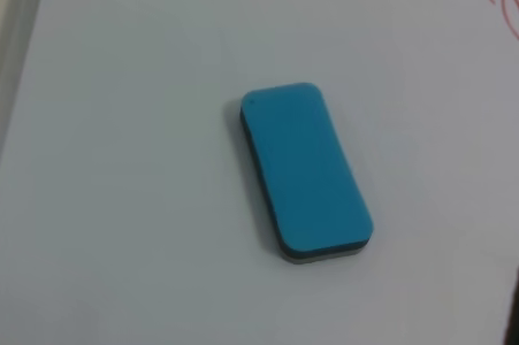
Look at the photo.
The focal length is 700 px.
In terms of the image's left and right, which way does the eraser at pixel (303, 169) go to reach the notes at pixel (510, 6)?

right

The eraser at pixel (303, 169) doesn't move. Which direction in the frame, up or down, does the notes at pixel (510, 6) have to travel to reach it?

down

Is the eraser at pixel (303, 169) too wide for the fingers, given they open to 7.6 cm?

No

